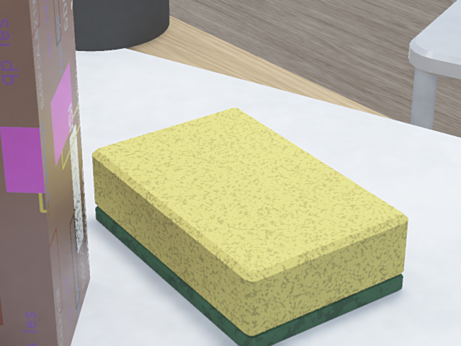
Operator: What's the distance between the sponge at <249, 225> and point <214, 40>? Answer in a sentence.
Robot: distance from the sponge at <249, 225> to point <214, 40> is roughly 24 centimeters
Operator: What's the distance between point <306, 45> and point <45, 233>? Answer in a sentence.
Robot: distance from point <306, 45> to point <45, 233> is roughly 229 centimeters
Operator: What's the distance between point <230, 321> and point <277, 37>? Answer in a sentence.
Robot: distance from point <230, 321> to point <277, 37> is roughly 229 centimeters
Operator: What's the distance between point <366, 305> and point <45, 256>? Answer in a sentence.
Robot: distance from point <366, 305> to point <45, 256> is roughly 12 centimeters
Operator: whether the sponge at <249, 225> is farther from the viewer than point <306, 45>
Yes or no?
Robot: No.
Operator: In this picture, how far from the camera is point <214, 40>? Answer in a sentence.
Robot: From the lens, point <214, 40> is about 61 centimeters away.
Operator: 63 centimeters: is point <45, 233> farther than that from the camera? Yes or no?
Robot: No.
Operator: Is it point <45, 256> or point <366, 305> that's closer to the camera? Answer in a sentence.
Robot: Of the two, point <45, 256> and point <366, 305>, the one nearest the camera is point <45, 256>.
